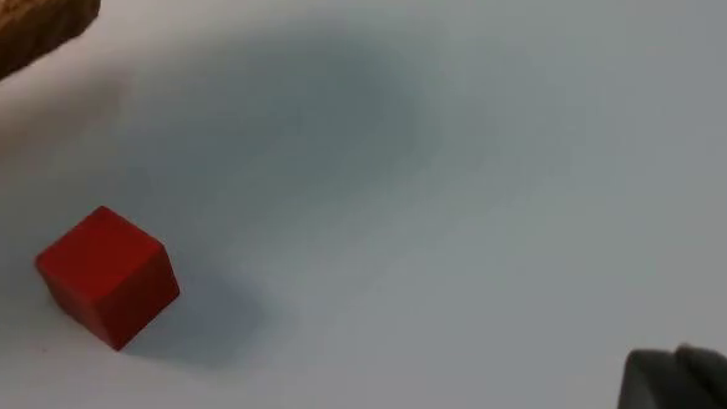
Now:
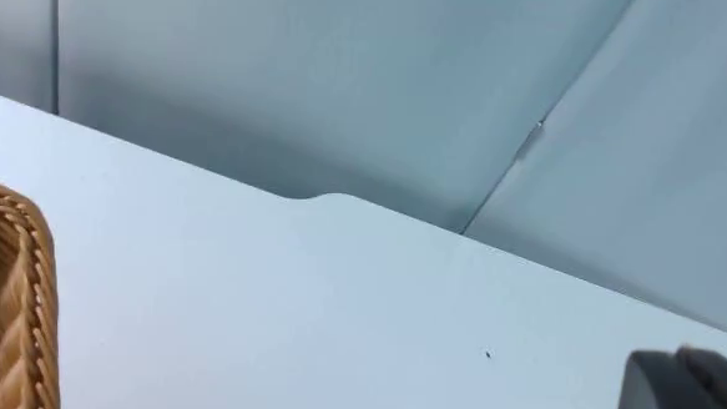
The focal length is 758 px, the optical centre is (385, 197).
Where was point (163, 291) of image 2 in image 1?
[206, 9]
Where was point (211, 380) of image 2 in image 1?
[268, 52]
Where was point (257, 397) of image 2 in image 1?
[313, 53]
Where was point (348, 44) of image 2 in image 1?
out of view
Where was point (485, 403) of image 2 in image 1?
[524, 12]
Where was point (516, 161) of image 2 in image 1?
out of view
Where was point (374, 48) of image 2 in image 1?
out of view
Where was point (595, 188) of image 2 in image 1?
out of view
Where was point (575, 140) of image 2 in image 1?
out of view
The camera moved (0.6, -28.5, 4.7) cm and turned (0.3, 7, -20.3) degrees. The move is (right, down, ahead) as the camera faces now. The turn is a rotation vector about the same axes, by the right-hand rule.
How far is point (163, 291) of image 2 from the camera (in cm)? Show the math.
Same point in image 1: (206, 9)
Lens distortion: small
With the camera's turn undone = (206, 9) rotated by (-0.3, -7, 20.3) degrees = (187, -61)
Disparity in y = -61 − 291 = -352 px
Pixels from centre = -61 − 197 = -258 px
Depth = (focal length × move down − pixels from centre × move ahead) / disparity = (758 × (-28.5) − (-258) × 4.7) / (-352) = (-21603 − (-1212.6)) / (-352) = -20390.4 / (-352) = 57.9 cm
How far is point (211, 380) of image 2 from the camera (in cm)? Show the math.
Same point in image 1: (268, 52)
Lens distortion: small
With the camera's turn undone = (268, 52) rotated by (-0.3, -7, 20.3) degrees = (232, 4)
Disparity in y = 4 − 380 = -376 px
Pixels from centre = 4 − 197 = -193 px
Depth = (focal length × move down − pixels from centre × move ahead) / disparity = (758 × (-28.5) − (-193) × 4.7) / (-376) = (-21603 − (-907.1)) / (-376) = -20695.9 / (-376) = 55.0 cm
